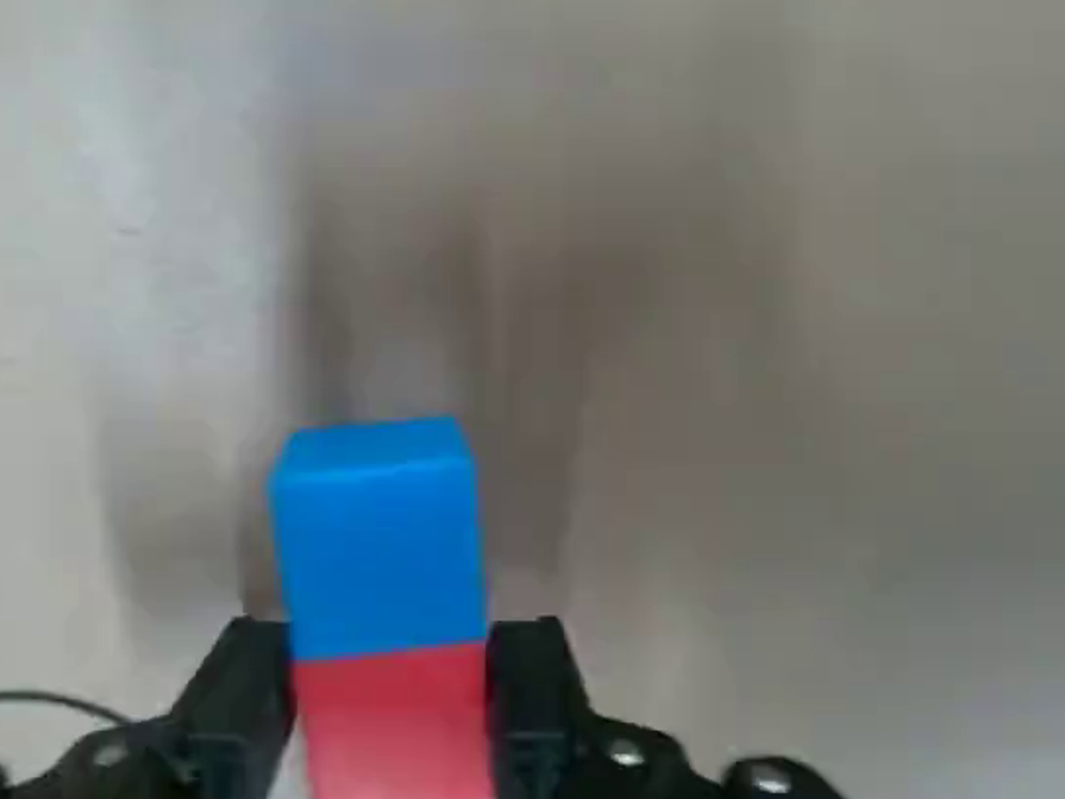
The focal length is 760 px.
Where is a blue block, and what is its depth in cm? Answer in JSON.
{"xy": [380, 549], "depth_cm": 13.1}
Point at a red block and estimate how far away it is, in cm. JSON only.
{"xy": [396, 747], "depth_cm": 13.8}
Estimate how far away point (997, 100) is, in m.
0.15
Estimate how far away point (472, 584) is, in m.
0.13
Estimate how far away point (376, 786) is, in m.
0.14
